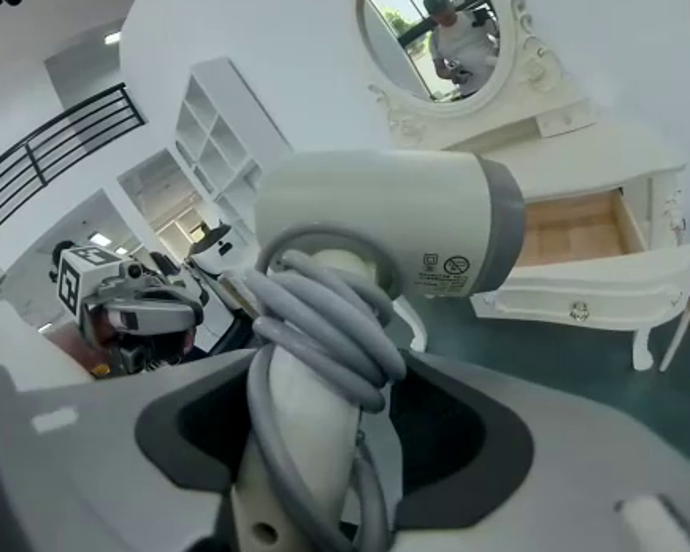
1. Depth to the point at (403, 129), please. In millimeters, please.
892 millimeters
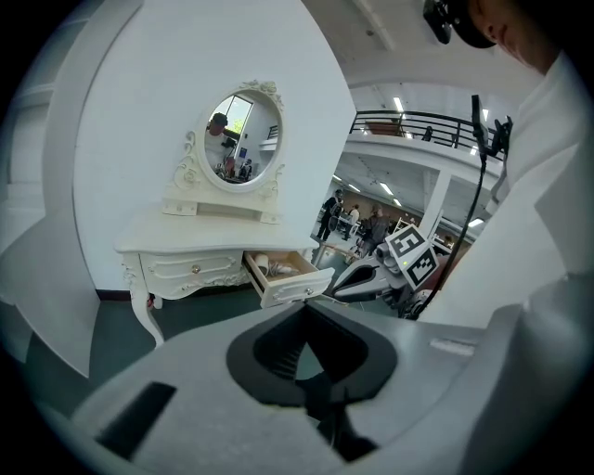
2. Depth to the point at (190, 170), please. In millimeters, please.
612 millimeters
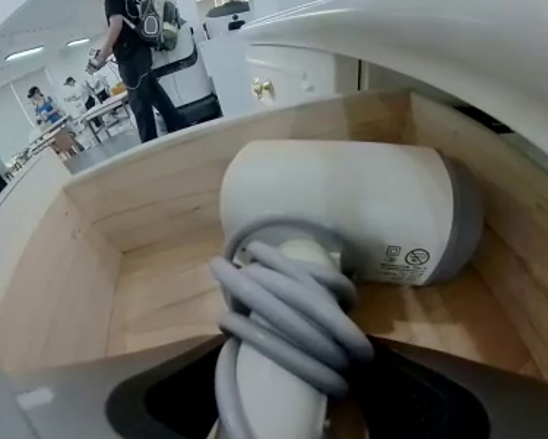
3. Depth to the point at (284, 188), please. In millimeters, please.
100 millimeters
